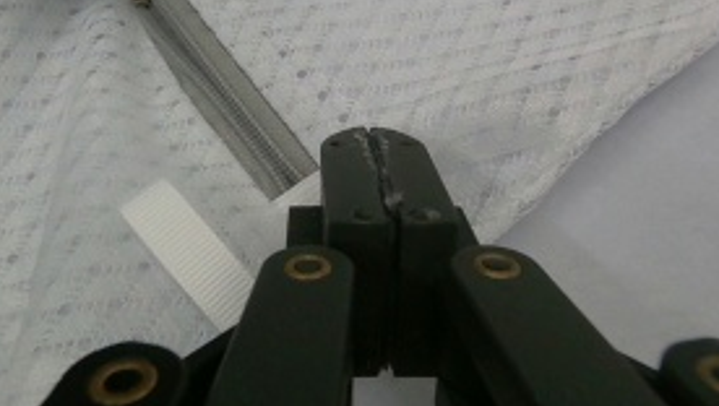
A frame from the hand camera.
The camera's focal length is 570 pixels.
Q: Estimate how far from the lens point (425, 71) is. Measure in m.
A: 0.120 m.
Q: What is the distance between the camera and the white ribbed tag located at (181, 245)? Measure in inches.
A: 3.8 in.
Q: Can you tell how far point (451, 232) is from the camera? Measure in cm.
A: 7.5 cm.
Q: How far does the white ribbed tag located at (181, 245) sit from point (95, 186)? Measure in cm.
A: 2.5 cm.
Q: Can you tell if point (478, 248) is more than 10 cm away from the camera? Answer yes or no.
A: No.
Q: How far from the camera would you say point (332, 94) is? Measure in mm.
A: 123 mm.
